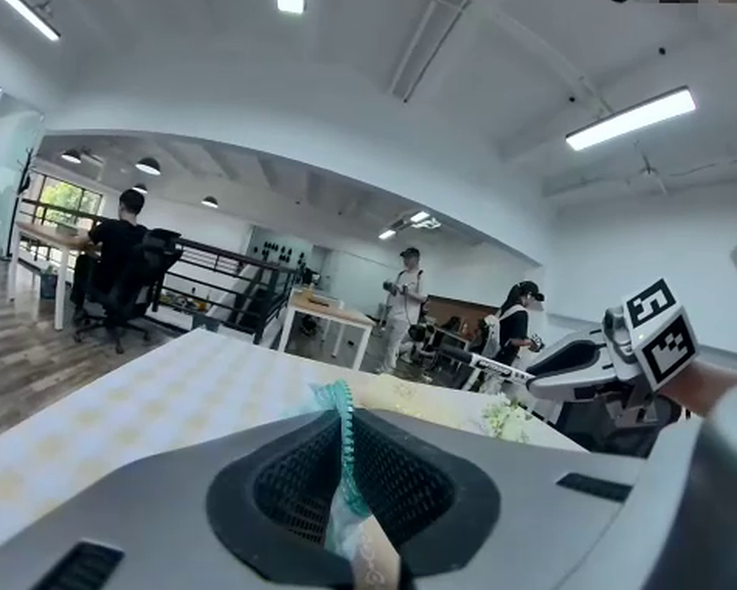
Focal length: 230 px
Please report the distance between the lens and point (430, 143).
Somewhere near 263.1 cm.

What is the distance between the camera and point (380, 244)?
It's roughly 502.5 cm from the lens.

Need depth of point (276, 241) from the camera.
Maybe 449.0 cm.

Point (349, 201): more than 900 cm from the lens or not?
No.

